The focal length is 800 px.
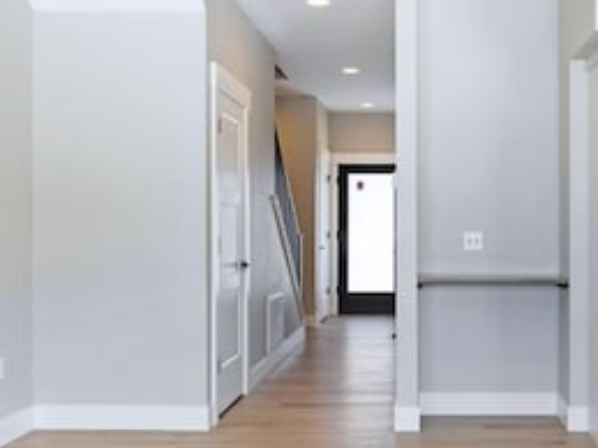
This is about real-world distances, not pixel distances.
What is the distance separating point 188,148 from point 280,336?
2772 mm

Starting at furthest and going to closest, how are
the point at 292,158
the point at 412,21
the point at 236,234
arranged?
the point at 292,158
the point at 236,234
the point at 412,21

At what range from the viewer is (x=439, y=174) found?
16.1 feet

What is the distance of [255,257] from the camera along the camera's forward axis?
6.11 metres

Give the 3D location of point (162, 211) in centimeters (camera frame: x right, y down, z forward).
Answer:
(-75, -7, 481)

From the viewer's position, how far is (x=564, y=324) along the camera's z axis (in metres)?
4.60

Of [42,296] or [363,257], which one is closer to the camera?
[42,296]

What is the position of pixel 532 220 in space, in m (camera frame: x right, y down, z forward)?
(1.45, -0.02, 4.82)

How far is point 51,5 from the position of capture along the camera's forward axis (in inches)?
190

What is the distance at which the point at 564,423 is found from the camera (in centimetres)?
449

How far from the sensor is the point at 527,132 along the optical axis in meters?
4.81

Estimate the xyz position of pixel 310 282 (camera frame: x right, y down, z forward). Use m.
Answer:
(0.17, 0.71, 9.83)

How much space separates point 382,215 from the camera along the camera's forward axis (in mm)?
10961

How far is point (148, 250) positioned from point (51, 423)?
3.69 feet

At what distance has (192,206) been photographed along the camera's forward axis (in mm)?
4781

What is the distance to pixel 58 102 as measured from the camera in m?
4.89

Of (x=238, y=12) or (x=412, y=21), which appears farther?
(x=238, y=12)

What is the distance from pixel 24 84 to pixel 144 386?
1.82 meters

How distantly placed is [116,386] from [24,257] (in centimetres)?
89

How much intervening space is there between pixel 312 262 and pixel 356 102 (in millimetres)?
2021

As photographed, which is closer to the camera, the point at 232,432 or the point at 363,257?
the point at 232,432

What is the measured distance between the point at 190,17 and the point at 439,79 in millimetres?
1501

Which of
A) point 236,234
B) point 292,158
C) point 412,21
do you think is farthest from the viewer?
point 292,158
